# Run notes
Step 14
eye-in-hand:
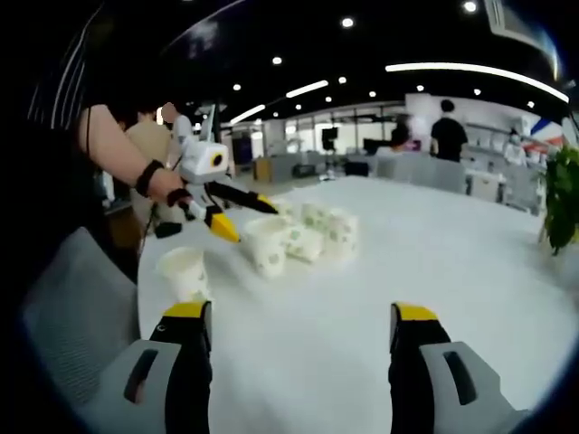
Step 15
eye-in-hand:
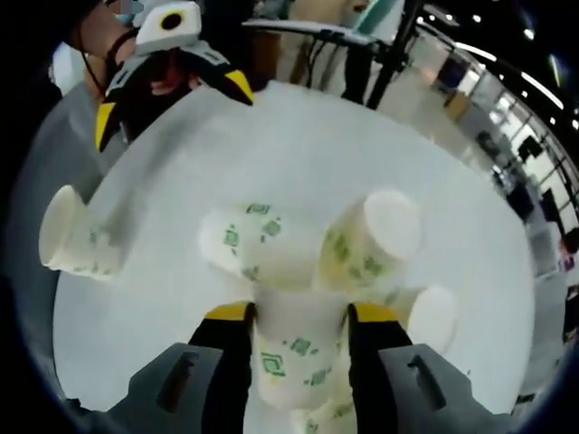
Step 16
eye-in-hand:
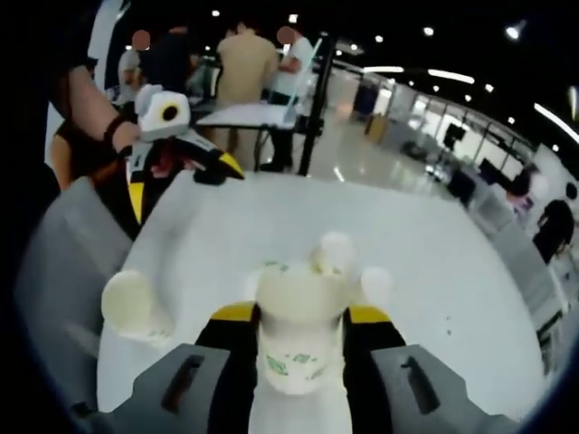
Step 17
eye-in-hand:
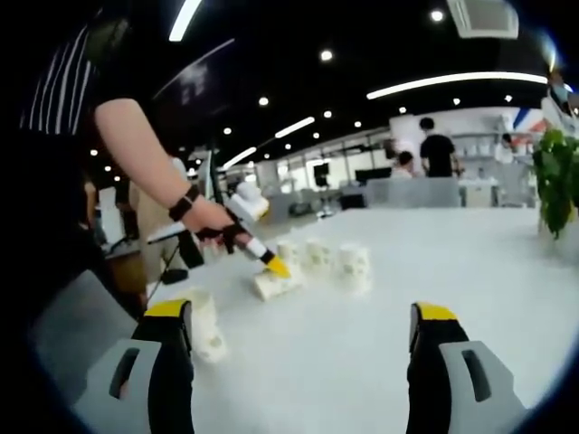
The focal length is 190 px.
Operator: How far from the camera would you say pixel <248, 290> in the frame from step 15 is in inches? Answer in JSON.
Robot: {"answer_in": 6.2}
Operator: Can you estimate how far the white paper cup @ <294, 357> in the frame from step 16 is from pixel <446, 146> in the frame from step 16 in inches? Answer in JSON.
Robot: {"answer_in": 184.1}
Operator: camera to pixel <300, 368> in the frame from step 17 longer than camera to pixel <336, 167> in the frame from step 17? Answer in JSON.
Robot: {"answer": false}
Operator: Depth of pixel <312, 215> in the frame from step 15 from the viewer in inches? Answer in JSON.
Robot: {"answer_in": 8.0}
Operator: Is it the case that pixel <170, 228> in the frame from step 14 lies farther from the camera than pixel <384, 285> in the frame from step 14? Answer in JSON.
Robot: {"answer": true}
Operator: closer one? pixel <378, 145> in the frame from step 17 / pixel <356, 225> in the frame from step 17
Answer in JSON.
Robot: {"answer": "pixel <356, 225> in the frame from step 17"}
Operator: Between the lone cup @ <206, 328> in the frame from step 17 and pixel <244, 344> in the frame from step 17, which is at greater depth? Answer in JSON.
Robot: {"answer": "pixel <244, 344> in the frame from step 17"}
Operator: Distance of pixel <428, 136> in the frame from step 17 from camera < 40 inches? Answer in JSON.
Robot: {"answer": false}
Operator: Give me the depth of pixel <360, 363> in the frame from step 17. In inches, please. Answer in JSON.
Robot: {"answer_in": 6.8}
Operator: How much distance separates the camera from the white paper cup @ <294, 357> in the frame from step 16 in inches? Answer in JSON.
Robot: {"answer_in": 3.7}
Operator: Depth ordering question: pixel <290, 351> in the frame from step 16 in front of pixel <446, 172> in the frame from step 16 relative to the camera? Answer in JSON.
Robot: {"answer": true}
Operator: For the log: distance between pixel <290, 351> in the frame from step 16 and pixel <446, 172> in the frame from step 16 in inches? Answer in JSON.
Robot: {"answer_in": 192.1}
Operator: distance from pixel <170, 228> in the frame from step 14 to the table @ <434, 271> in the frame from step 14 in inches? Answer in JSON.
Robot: {"answer_in": 26.4}
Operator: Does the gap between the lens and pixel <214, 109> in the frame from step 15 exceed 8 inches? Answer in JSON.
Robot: {"answer": true}
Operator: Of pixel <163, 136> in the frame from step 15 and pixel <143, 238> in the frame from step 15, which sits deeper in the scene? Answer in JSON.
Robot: {"answer": "pixel <163, 136> in the frame from step 15"}
